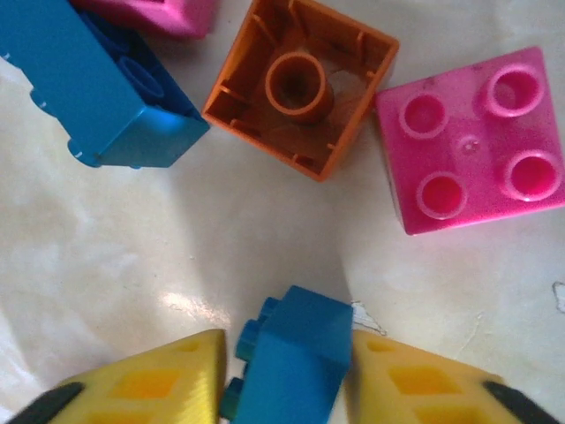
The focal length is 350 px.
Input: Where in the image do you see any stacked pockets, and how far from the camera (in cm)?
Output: not in view
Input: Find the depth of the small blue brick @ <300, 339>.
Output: approx. 7.4cm
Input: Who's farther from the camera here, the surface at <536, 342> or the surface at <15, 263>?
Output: the surface at <15, 263>
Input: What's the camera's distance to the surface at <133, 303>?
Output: approx. 11.6cm
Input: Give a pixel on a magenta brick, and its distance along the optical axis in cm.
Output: <472, 142>, 6.7cm
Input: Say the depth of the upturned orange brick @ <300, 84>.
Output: approx. 8.7cm
